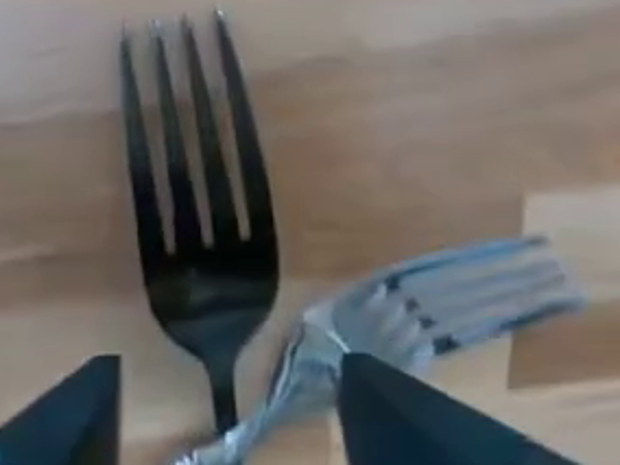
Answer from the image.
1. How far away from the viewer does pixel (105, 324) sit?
Maybe 13.0cm.
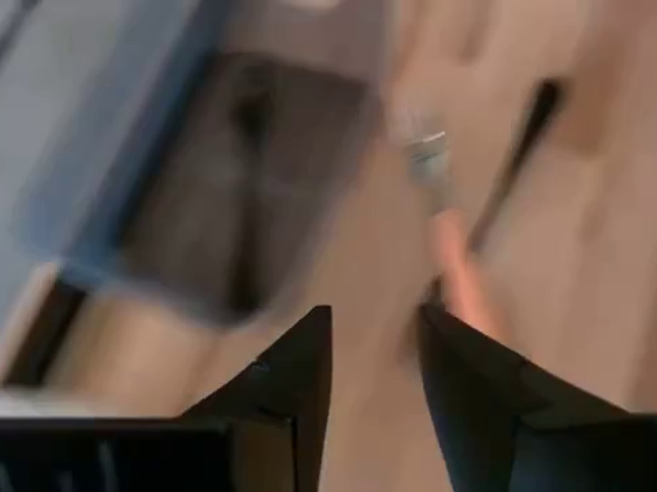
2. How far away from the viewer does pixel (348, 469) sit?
Maybe 24.2cm.
